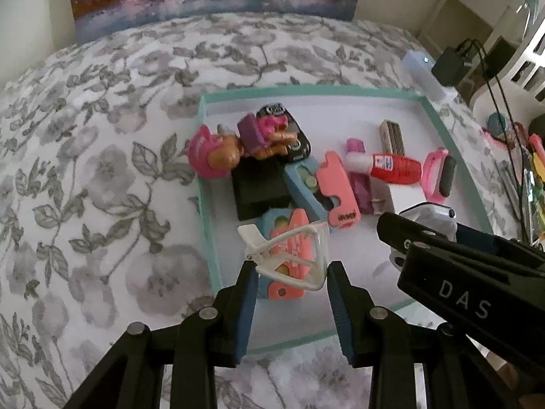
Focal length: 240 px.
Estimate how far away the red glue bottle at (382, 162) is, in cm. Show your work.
Physical size ≈ 2.5 cm
Edge pixels: (381, 180), (384, 153)
Apparent size = √((384 − 381)² + (180 − 153)²) = 27 px
Depth = focal length × physical size / apparent size = 240 × 2.5 / 27 = 22.2 cm
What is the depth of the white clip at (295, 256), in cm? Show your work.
Physical size ≈ 4.6 cm
Edge pixels: (246, 258), (328, 255)
Apparent size = √((328 − 246)² + (258 − 255)²) = 82 px
Depth = focal length × physical size / apparent size = 240 × 4.6 / 82 = 13.5 cm
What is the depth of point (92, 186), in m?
0.188
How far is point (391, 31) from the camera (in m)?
0.422
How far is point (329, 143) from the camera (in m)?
0.247
